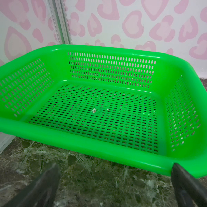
Give the lateral move that would center the gripper on the green basket at column 96, row 143. Tell me briefly.
=> Just about 0.017 metres to the left.
what's the forward distance to the green basket at column 96, row 143 from the fingertips along the tool axis
Tell me briefly.
=> Estimated 0.026 metres.
The green basket at column 96, row 143: how far above or below the gripper axis, as the wrist camera sees it? Answer in a sentence.
=> Nudge it 0.002 metres up.
